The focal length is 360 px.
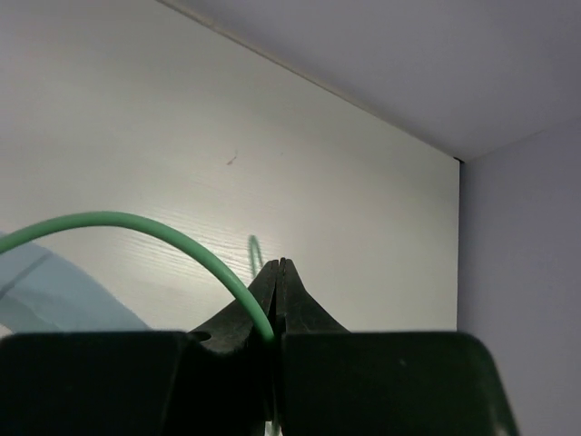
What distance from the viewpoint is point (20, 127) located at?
377 mm

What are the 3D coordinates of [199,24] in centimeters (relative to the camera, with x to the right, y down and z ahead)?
(-13.3, -28.0, 50.9)

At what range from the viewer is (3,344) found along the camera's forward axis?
33 mm

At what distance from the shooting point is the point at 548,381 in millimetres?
479

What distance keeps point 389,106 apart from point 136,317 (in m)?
0.505

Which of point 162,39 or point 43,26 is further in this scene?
point 162,39

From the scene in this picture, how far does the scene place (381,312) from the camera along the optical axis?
0.544 metres

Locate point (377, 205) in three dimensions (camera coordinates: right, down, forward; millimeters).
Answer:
(140, -24, 591)

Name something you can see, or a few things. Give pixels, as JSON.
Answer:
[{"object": "cord", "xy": [136, 222]}]

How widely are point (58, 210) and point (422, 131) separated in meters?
0.584

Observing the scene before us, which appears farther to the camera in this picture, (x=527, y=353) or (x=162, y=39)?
(x=527, y=353)

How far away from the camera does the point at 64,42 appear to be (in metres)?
0.418

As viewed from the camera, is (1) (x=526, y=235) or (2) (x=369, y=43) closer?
(2) (x=369, y=43)

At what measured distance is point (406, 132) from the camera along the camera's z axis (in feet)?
2.195

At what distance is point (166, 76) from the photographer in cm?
46.9

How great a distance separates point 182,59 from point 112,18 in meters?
0.095

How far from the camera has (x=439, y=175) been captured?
0.687 metres

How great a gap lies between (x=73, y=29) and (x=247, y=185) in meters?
0.279
